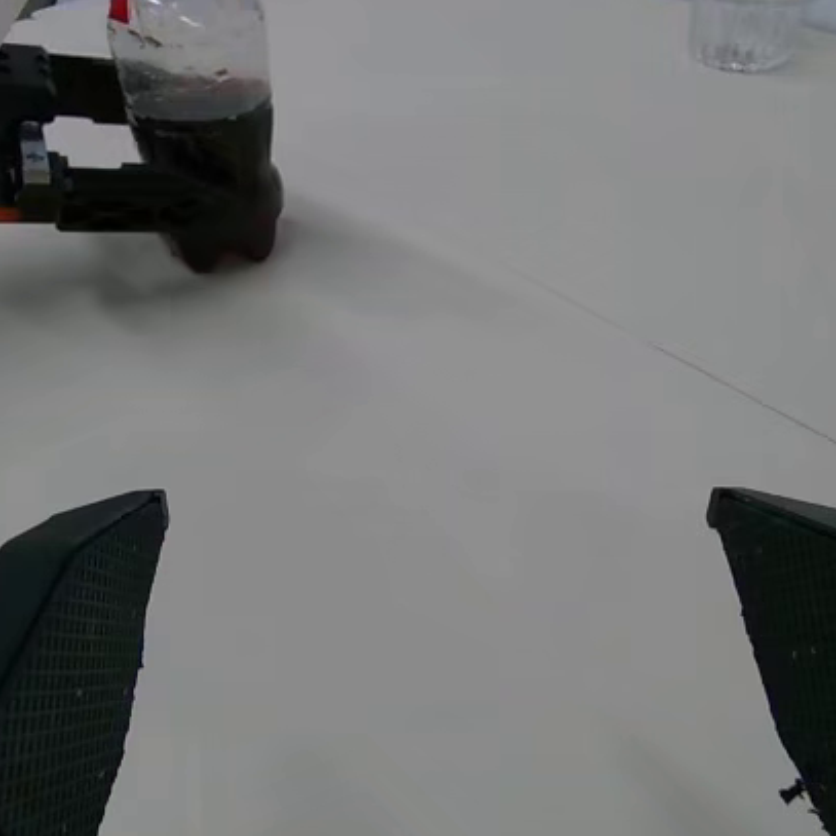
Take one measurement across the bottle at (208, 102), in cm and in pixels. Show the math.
Physical size: about 5.5 cm
Endpoints: (128, 110), (269, 97)
Apparent size = sqrt((269 - 128)^2 + (110 - 97)^2) = 142 px
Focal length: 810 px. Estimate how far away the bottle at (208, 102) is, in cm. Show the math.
Distance = focal length * physical size / apparent size = 810 * 5.5 / 142 = 31.4 cm
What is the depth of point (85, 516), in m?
0.088
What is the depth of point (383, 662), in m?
0.220
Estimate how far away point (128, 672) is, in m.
0.088
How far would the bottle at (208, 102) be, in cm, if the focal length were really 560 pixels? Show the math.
Distance = focal length * physical size / apparent size = 560 * 5.5 / 142 = 21.7 cm
